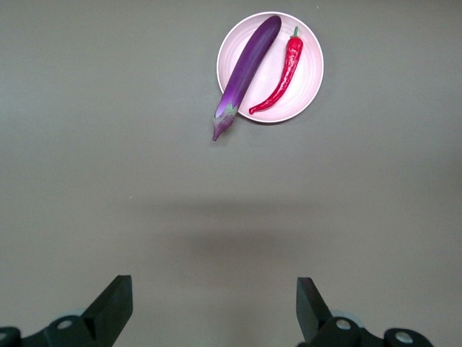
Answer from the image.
With an aperture of 0.06 meters, is the gripper too narrow for the purple eggplant? Write 1 for yes and 0 for no. -> 0
The camera is staying still. Which way should the pink plate near column 304, row 87 move so it's centred from side to side in the photo? -> left
Given the location of the red chili pepper near column 294, row 48, what camera-frame translation (left/right, up/down, forward/back) would bring the purple eggplant near column 262, row 39 to it? Give it in meters. A rough figure will do. Use signs: + is right and up and forward. -> [0.06, -0.01, 0.01]
